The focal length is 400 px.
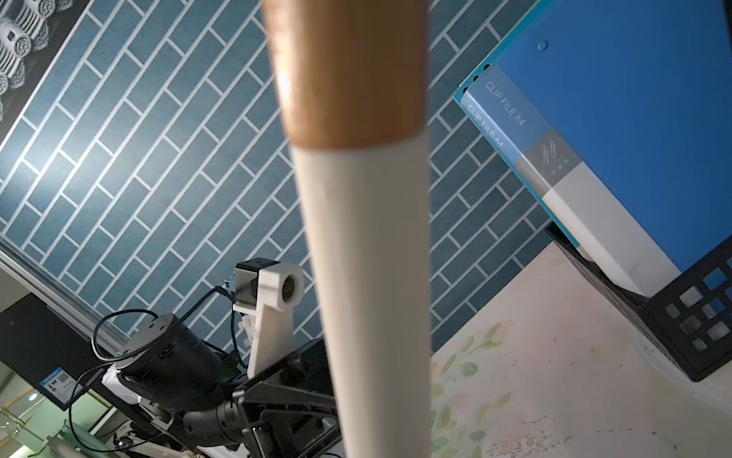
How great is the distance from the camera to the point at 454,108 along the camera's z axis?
2.404 ft

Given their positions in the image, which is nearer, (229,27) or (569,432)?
(569,432)

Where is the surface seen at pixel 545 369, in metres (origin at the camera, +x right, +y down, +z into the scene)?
(0.227, 0.165, 0.481)

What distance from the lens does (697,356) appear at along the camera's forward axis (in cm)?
32.2

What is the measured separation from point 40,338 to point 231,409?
2.662 feet

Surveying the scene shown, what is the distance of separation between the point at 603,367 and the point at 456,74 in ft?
1.66

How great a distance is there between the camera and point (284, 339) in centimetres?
32.1

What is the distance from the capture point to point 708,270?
0.30m

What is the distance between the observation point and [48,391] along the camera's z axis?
33.94 inches

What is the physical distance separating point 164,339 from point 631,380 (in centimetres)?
43.1

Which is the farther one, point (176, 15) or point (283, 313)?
point (176, 15)

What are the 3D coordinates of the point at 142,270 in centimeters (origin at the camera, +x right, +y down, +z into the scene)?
(-44.0, 8.1, 81.5)

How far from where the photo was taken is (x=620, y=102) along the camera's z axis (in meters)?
0.36

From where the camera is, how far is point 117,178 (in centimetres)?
77.8

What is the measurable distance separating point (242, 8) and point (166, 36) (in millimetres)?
137

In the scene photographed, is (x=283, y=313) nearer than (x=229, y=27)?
Yes

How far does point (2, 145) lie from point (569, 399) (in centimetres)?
99.6

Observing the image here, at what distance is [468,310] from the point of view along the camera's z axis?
0.81m

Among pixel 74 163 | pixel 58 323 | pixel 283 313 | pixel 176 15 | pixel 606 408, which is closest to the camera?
pixel 283 313

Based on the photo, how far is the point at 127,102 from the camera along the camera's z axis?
0.75 meters

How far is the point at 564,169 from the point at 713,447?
0.24 m

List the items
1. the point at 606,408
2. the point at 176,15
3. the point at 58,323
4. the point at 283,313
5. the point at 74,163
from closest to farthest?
the point at 283,313 < the point at 606,408 < the point at 176,15 < the point at 74,163 < the point at 58,323

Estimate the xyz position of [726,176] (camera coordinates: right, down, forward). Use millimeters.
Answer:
(302, -41, 325)
